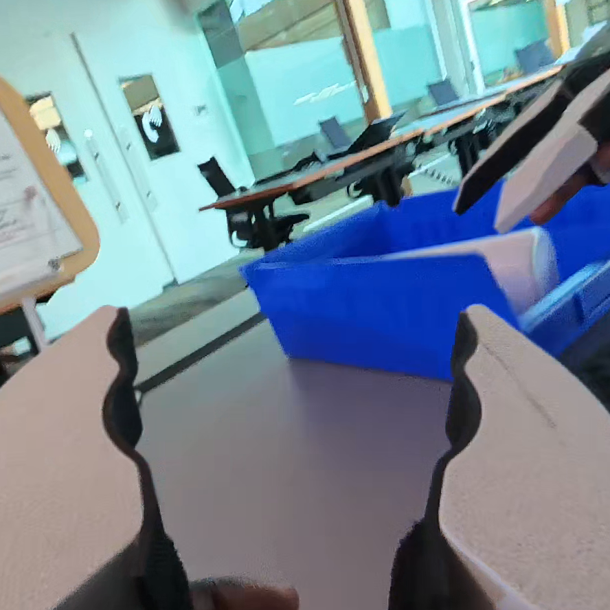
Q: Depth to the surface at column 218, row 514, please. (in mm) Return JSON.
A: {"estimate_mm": 331}
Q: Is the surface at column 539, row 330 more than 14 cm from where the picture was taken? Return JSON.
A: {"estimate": true}
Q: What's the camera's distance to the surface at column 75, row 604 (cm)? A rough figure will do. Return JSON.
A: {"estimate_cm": 6}
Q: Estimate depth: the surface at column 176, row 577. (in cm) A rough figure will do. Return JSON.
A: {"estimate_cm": 9}
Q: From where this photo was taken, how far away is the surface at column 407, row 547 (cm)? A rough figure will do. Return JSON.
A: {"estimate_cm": 22}
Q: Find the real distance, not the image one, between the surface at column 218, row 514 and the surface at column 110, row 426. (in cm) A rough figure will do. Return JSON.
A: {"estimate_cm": 27}
